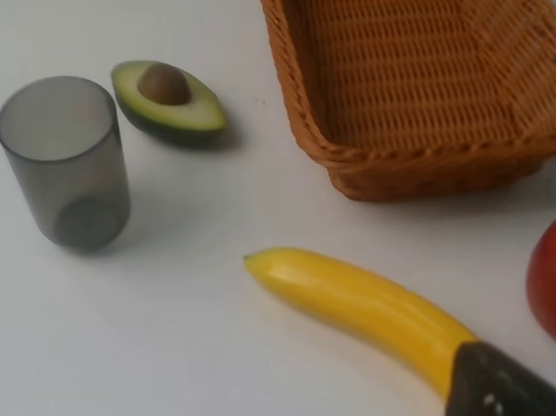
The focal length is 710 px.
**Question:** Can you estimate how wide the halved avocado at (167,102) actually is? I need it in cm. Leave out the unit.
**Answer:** 5.1

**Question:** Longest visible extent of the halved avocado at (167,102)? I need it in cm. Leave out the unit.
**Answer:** 8.9

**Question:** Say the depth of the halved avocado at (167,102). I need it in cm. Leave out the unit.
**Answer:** 49.8

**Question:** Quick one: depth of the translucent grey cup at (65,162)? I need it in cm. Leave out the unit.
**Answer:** 38.6

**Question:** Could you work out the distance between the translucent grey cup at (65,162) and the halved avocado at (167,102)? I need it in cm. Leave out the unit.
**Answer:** 13.3

